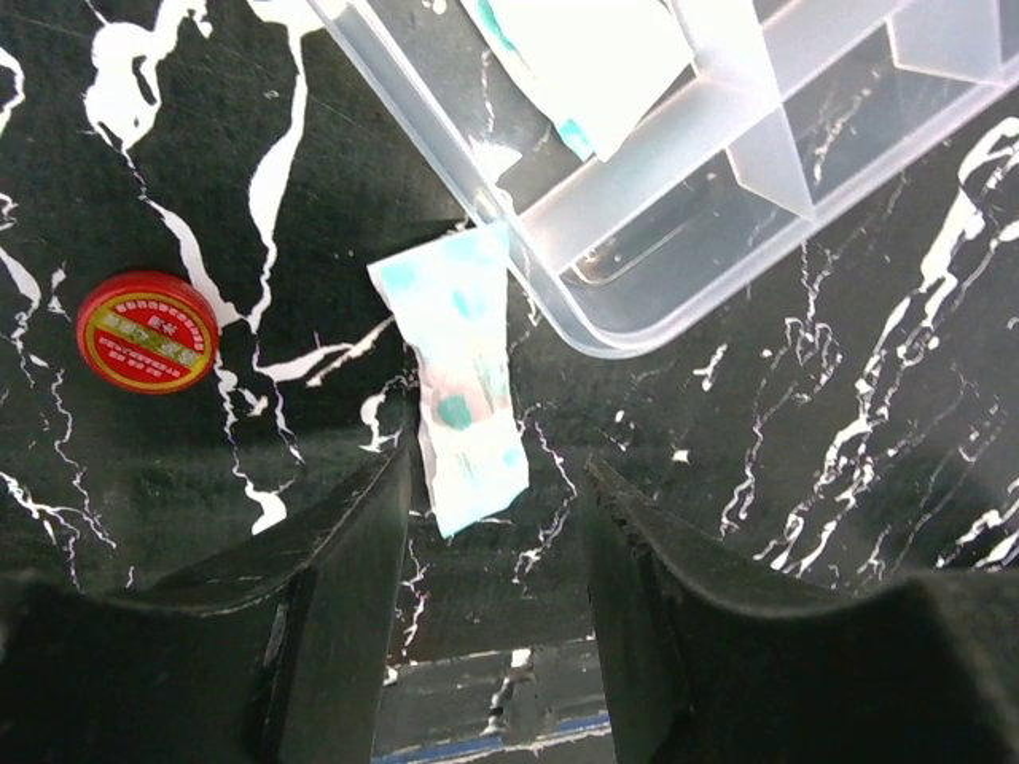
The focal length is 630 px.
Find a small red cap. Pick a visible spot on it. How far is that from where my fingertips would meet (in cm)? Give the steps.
Where the fingertips would meet: at (490, 465), depth ~ 14.9 cm
Small red cap: at (147, 325), depth ~ 12.4 cm
Ahead = object depth - fingertip depth = 12.4 - 14.9 = -2.5 cm
Right of the fingertips ~ -6.8 cm
Down from the fingertips ~ -3.1 cm
Total distance = sqrt(ahead**2 + right**2 + down**2) = sqrt((-2.5)**2 + (-6.8)**2 + (-3.1)**2) = 7.9 cm
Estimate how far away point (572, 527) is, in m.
0.21
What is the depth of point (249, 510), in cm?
16.7
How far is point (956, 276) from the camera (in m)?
0.20
